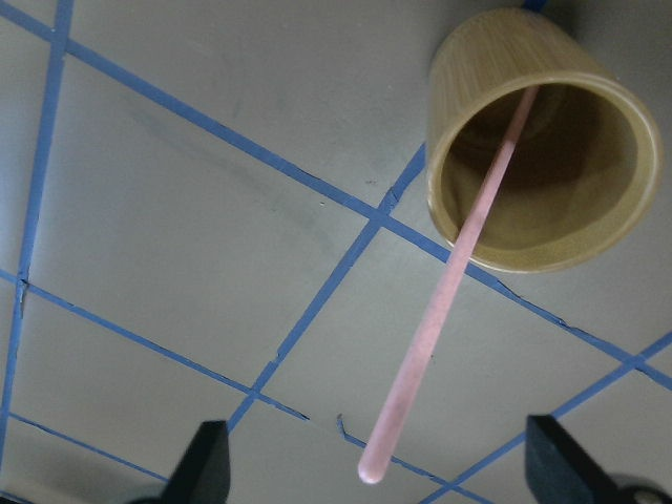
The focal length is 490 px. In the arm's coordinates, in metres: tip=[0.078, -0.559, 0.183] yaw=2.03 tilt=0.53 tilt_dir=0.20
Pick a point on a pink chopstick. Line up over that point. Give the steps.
Pink chopstick: pixel (376, 456)
Where the gripper would land: (374, 431)
Gap right in the image ≈ 0.001 m
Gap up in the image ≈ 0.000 m
Image right, in the arm's axes = (cos(yaw), sin(yaw)) = (cos(2.03), sin(2.03)) = (-0.443, 0.896)
Image up, in the arm's axes = (-sin(yaw), cos(yaw)) = (-0.896, -0.443)
Move = gap right · image right + gap up · image up = 0.001 · (-0.443, 0.896) + 0.000 · (-0.896, -0.443) = (0.000, 0.001) m
Target = tip + move = (0.078, -0.559) + (0.000, 0.001) = (0.078, -0.558) m
Length of the move = √(0.000² + 0.001²) = 0.001 m
Lined up before the move (within 0.02 m)? 0.001 < 0.02, so yes
